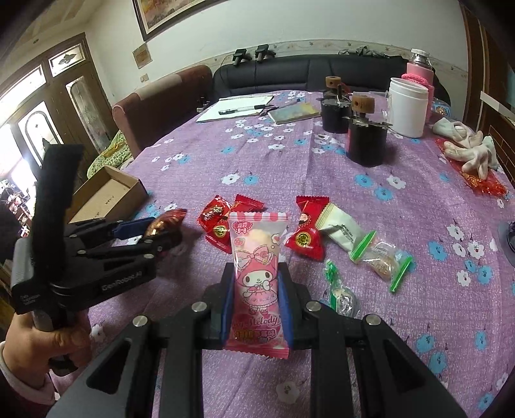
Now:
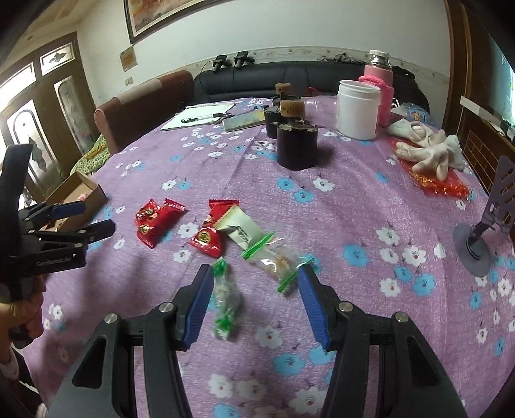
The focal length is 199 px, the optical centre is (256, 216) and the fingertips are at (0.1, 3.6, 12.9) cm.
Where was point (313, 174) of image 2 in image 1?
[385, 171]
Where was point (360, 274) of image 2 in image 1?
[443, 268]
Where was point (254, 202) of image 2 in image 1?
[339, 199]
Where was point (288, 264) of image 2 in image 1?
[398, 263]
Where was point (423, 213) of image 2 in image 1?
[478, 212]
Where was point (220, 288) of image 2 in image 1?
[342, 293]
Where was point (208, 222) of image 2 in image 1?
[305, 221]
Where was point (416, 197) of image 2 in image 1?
[468, 196]
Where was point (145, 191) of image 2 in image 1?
[198, 186]
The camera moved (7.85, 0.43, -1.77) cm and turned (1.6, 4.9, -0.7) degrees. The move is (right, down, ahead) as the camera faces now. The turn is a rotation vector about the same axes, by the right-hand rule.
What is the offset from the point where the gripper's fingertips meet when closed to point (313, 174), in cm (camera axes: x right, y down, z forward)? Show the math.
In image 1: (385, 171)
Lens distortion: too large to triangulate
Estimated depth ≈ 25.5 cm
Right of the camera ≈ 7.7 cm
Down from the camera ≈ -5.7 cm
Offset = (right, down, depth) - fingertips = (7.7, -5.7, 25.5) - (0.1, 3.6, 12.9) = (7.6, -9.3, 12.6) cm
Between the fingers? no
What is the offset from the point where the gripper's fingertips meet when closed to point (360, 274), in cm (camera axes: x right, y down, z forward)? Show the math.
In image 1: (443, 268)
Lens distortion: too large to triangulate
Estimated depth ≈ 15.3 cm
Right of the camera ≈ 9.3 cm
Down from the camera ≈ 5.2 cm
Offset = (right, down, depth) - fingertips = (9.3, 5.2, 15.3) - (0.1, 3.6, 12.9) = (9.2, 1.6, 2.4) cm
Between the fingers? no
